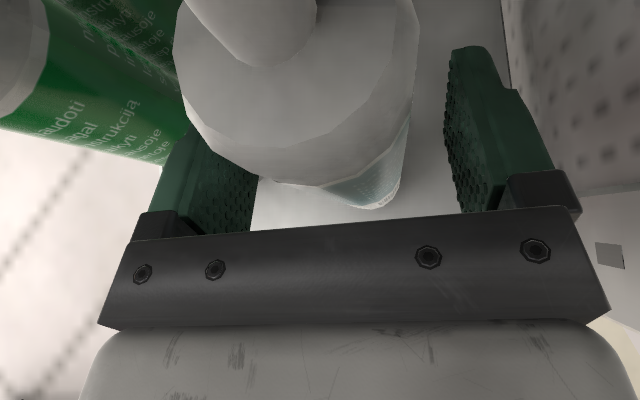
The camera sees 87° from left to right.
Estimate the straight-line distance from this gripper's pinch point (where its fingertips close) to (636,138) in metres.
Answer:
0.144

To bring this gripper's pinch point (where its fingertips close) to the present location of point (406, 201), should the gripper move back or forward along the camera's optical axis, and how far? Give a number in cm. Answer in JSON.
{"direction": "forward", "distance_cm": 13.9}

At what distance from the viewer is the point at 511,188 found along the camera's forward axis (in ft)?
0.238

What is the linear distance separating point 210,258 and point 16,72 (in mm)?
84

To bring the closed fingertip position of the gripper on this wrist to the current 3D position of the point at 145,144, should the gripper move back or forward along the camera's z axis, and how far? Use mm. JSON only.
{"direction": "forward", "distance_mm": 29}

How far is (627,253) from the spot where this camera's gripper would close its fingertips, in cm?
15.9

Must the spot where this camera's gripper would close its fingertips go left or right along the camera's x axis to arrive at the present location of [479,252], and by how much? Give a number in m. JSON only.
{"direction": "right", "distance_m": 0.021}

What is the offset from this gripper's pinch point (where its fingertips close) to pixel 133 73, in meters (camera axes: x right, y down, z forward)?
(-0.083, -0.018, 0.009)

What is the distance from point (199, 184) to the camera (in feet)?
0.323

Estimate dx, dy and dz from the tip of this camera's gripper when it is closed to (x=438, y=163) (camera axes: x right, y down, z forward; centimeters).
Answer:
(8.5, 0.4, 13.6)

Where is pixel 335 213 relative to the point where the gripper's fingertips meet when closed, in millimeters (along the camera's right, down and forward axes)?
(5, 44, 151)

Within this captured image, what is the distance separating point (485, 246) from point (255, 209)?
0.248 meters

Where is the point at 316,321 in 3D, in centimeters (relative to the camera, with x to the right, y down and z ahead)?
(-0.1, 2.2, 6.2)

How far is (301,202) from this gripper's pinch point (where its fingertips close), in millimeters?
163

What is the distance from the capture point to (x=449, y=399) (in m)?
0.049

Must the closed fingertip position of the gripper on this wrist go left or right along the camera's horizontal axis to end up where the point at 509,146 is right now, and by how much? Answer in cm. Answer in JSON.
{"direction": "right", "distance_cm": 3.7}

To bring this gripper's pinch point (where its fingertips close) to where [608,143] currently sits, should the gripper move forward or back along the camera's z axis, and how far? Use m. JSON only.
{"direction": "forward", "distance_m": 0.051}

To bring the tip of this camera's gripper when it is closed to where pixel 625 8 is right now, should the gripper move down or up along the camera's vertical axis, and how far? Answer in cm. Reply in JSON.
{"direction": "up", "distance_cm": 5.7}

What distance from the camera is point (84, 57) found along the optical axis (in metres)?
0.114

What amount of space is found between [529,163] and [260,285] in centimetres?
6.4
